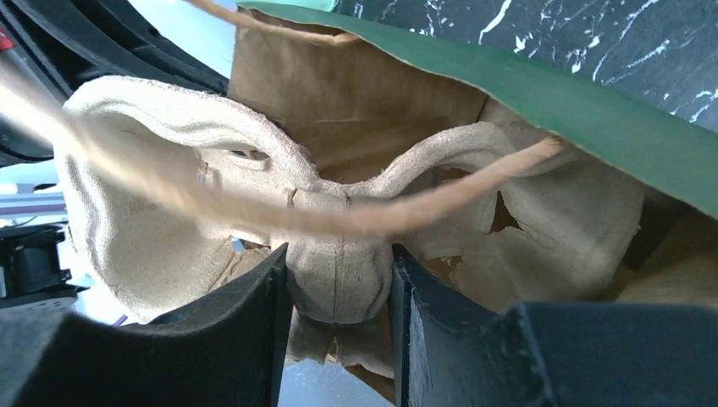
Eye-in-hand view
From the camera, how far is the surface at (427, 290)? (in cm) 9.3 centimetres
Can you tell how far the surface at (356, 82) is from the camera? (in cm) 18.0 centimetres
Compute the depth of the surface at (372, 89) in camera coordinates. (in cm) 18.3 centimetres
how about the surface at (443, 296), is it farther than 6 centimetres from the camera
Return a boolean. true
